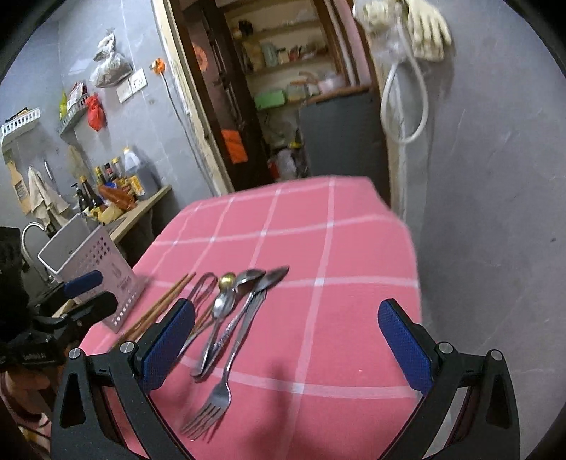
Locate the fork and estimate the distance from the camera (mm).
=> x=215, y=400, 145 millimeters
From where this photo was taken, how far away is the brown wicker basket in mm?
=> There isn't a brown wicker basket in this view.
